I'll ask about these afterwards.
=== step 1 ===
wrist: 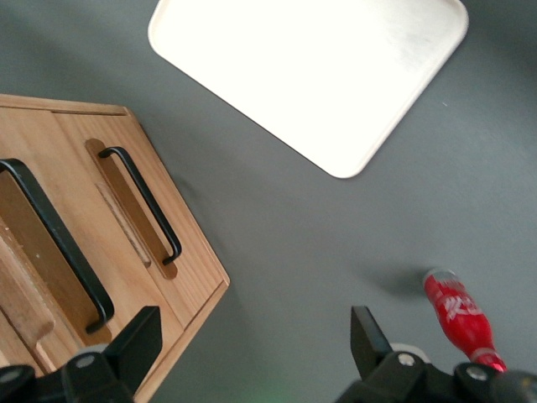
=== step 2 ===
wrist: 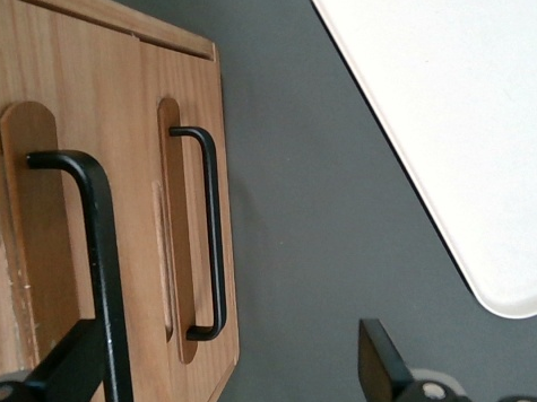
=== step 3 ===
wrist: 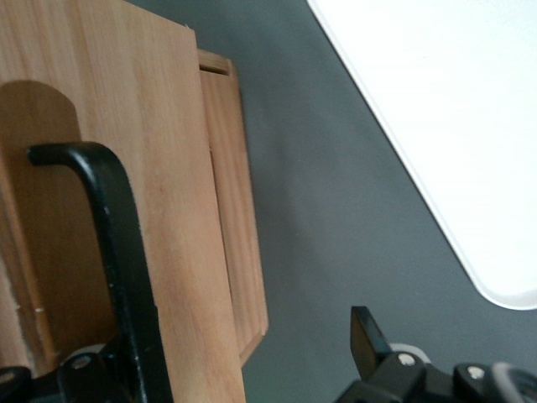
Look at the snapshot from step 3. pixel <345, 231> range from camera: 36.2 centimeters
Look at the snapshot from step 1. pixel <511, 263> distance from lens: 47.2 centimeters
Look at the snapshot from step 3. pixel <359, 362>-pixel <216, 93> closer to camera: pixel <359, 362>
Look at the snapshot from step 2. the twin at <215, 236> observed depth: 33.0 centimeters
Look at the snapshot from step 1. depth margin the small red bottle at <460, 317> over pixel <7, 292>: 13.4 centimeters
